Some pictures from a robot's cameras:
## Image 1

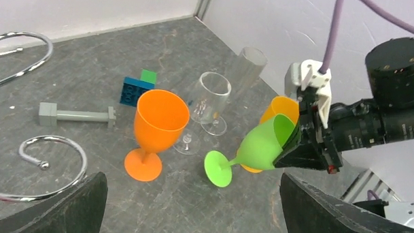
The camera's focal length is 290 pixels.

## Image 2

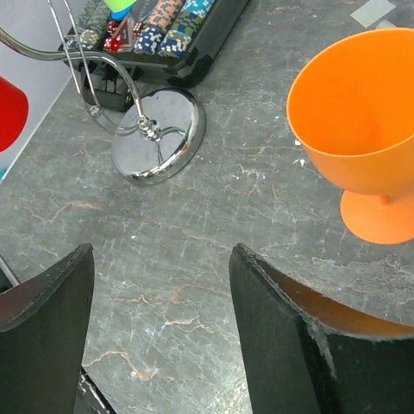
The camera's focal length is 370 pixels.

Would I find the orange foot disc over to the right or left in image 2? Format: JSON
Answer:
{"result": "right"}
